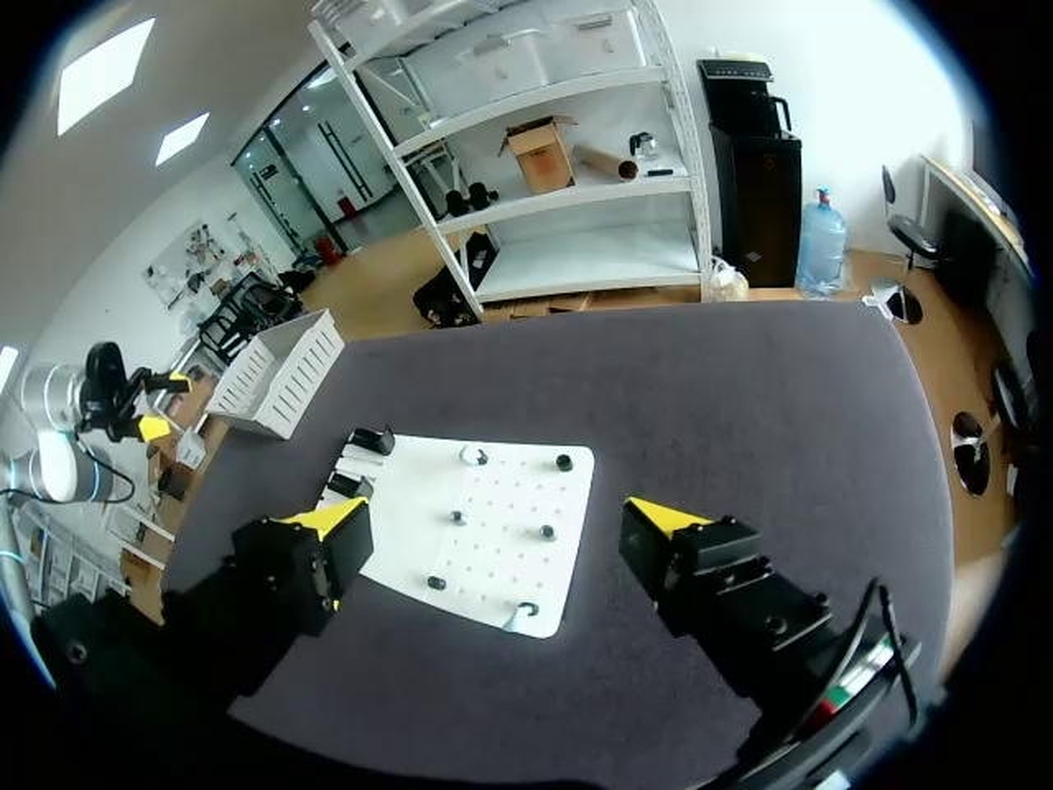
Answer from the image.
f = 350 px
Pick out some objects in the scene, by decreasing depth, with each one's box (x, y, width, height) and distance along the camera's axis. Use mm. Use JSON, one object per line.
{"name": "cardboard box", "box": [512, 296, 39, 23], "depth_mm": 1688}
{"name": "cardboard box", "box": [550, 291, 44, 22], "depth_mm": 1584}
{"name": "white metal shelf", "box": [475, 222, 226, 81], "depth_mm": 1543}
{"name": "black dumbbell", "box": [446, 191, 25, 26], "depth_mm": 1387}
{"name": "black dumbbell", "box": [469, 183, 30, 28], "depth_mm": 1336}
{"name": "white metal shelf", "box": [438, 163, 253, 72], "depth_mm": 1115}
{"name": "brown cardboard tube", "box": [573, 145, 65, 36], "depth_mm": 1071}
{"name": "cardboard box", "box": [499, 115, 77, 79], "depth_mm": 1059}
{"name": "white plastic basket", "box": [206, 311, 138, 128], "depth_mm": 471}
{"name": "white pegboard", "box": [334, 436, 260, 203], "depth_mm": 264}

